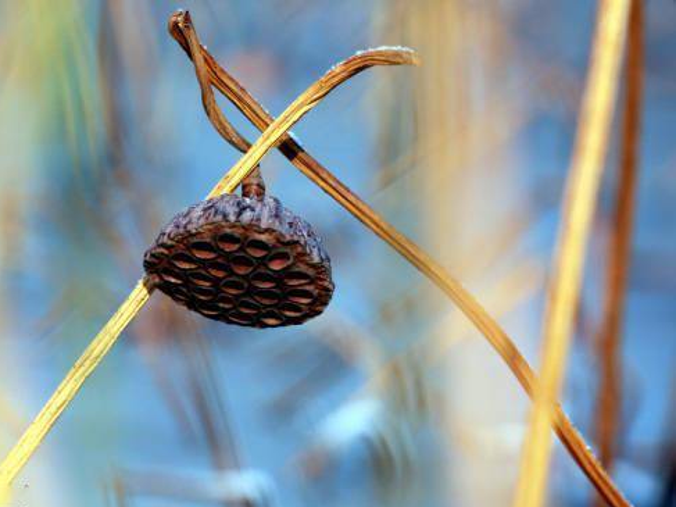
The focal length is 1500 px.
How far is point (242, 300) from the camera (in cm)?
83.2
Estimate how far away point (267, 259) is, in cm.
77.7
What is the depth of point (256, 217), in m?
0.76
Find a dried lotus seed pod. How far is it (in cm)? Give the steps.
Location: (242, 263)
Edges: (151, 246), (331, 278)
Span in the image = sqrt((331 - 151)^2 + (278 - 246)^2) = 183 px
Physical span: about 9.5 cm
Depth = focal length * physical span / span in the image = 1500 * 9.5 / 183 = 77.9 cm
